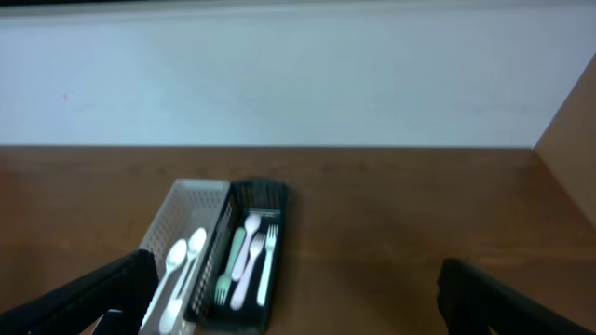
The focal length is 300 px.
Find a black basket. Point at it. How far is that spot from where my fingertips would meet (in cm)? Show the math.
Where the fingertips would meet: pixel (294, 277), depth: about 9.5 cm
Black basket: pixel (257, 195), depth: about 66.3 cm
Forward = object depth - fingertip depth = 66.3 - 9.5 = 56.8 cm
Right of the fingertips: about -8.2 cm
Down from the fingertips: about 3.0 cm
Distance = sqrt(forward^2 + right^2 + down^2) = sqrt(56.8^2 + (-8.2)^2 + 3.0^2) = 57.5 cm
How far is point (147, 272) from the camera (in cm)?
9.3
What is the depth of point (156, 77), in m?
0.742
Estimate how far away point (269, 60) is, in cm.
69.2
